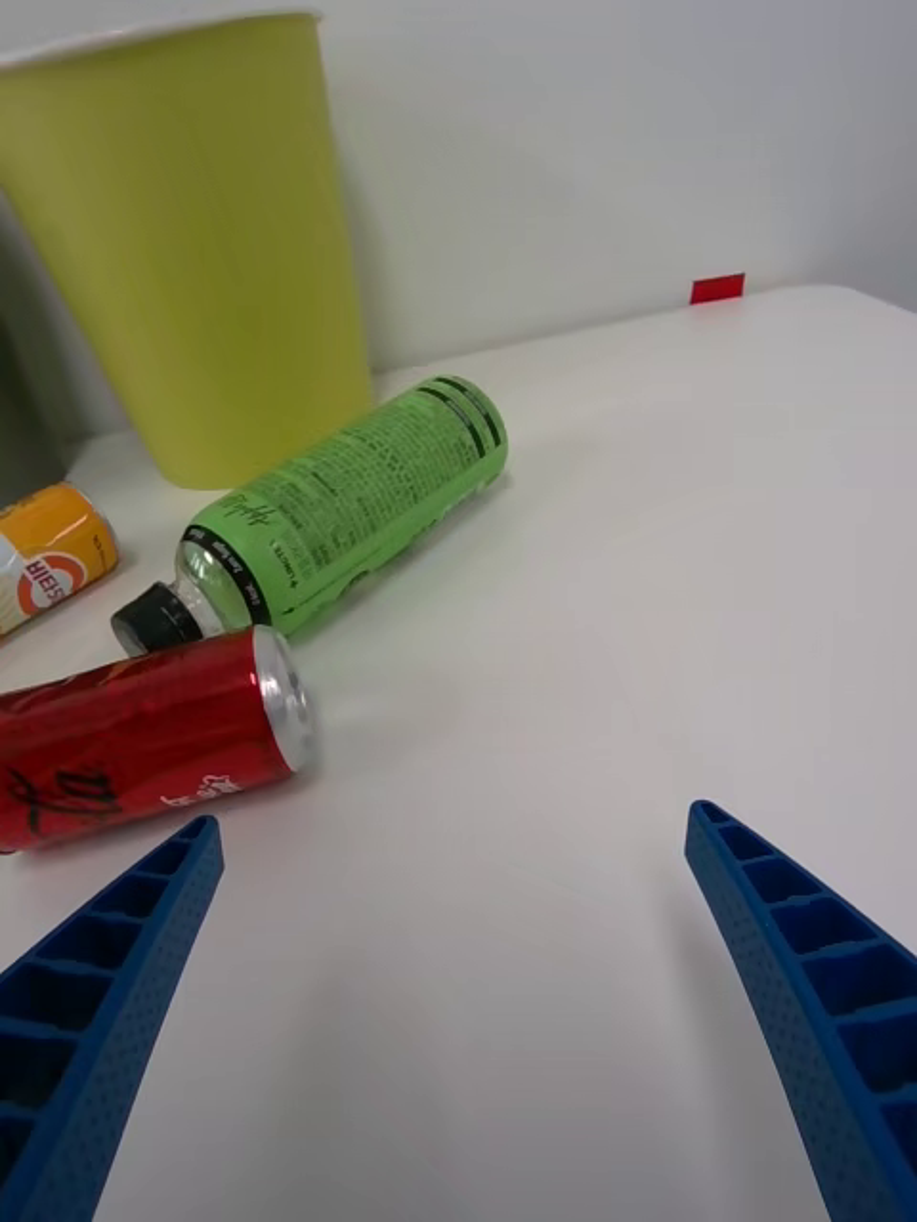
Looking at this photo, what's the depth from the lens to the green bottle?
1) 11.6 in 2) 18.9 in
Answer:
1
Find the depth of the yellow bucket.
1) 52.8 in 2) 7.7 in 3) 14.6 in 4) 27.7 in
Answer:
3
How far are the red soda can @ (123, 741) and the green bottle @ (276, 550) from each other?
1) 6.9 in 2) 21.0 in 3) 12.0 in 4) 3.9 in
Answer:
4
